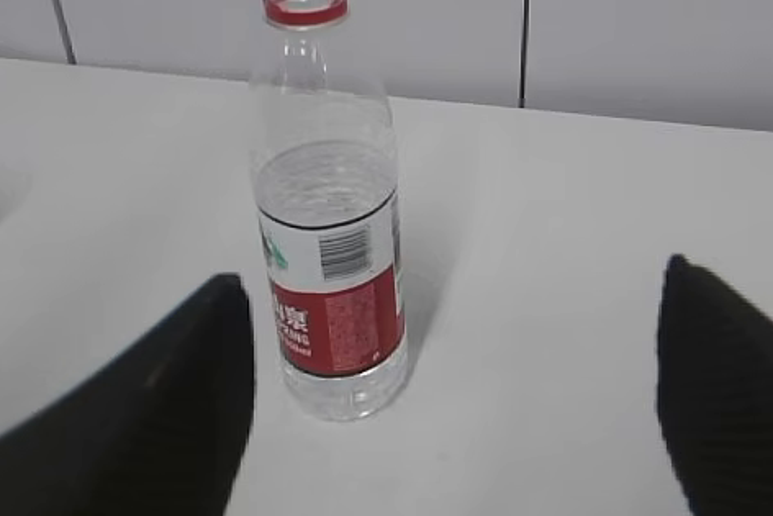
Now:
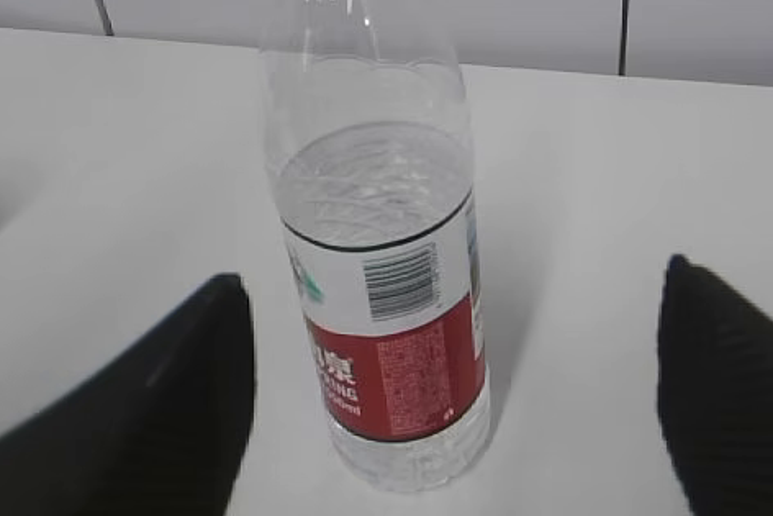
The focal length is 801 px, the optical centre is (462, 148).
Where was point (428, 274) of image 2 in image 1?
[364, 247]
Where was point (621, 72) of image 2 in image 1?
[521, 105]
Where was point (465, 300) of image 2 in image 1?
[390, 269]
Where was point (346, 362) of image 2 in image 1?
[302, 314]
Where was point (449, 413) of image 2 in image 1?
[376, 355]
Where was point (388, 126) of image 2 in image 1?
[338, 143]
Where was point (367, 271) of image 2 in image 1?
[321, 243]
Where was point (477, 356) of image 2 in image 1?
[398, 313]
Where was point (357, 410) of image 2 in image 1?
[308, 352]
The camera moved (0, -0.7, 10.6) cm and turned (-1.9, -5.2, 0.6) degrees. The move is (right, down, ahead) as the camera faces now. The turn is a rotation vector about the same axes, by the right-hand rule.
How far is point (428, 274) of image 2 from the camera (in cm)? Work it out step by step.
Match in image 1: (364, 247)
Lens distortion: small
Corrected for the turn = (364, 247) rotated by (1.9, 5.2, -0.6) degrees = (438, 220)
Parallax in y = 220 - 274 = -54 px
Pixels from centre = 220 - 148 = 72 px
Depth = (focal length × move down - pixels from centre × move ahead) / parallax = (801 × (-0.7) - 72 × 10.6) / (-54) = (-560.7 - 763.2) / (-54) = -1323.9 / (-54) = 24.5 cm
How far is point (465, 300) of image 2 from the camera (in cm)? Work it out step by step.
Match in image 1: (390, 269)
Lens distortion: small
Corrected for the turn = (390, 269) rotated by (1.9, 5.2, -0.6) degrees = (464, 242)
Parallax in y = 242 - 300 = -58 px
Pixels from centre = 242 - 148 = 94 px
Depth = (focal length × move down - pixels from centre × move ahead) / parallax = (801 × (-0.7) - 94 × 10.6) / (-58) = (-560.7 - 996.4) / (-58) = -1557.1 / (-58) = 26.8 cm
